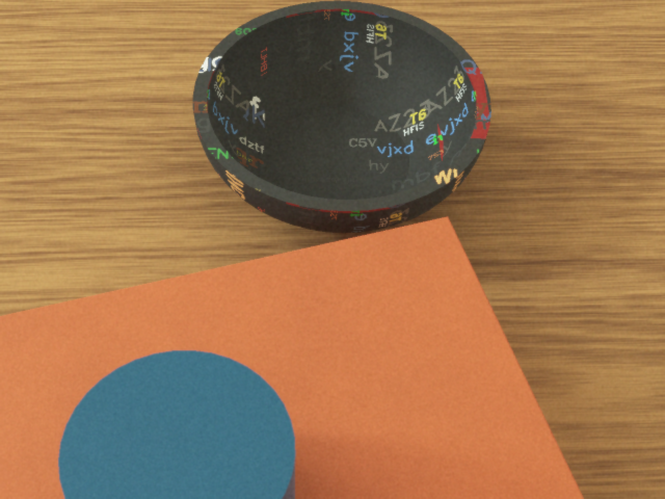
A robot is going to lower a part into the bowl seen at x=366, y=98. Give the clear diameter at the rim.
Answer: 87 mm.
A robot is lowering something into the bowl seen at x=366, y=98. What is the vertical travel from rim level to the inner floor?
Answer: 29 mm.
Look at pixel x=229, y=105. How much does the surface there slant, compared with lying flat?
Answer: 57 deg.
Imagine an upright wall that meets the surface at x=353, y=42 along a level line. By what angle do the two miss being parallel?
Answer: 25 deg.
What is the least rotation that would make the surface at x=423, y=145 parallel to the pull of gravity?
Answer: 54 deg.
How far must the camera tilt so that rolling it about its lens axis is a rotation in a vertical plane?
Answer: 52 deg.
